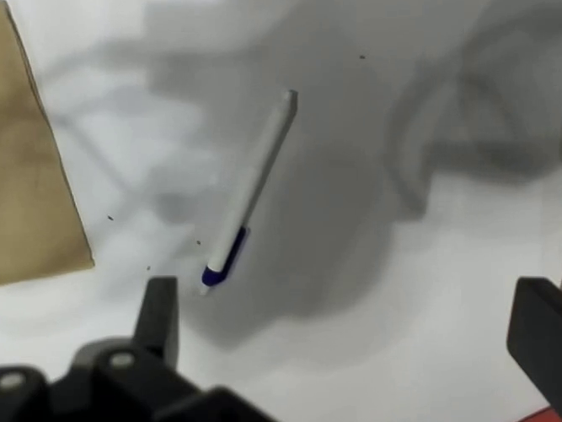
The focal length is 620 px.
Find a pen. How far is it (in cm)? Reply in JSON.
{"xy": [252, 186], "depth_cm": 38.0}
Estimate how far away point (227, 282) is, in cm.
40.9
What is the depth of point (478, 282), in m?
0.423
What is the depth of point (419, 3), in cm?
33.9
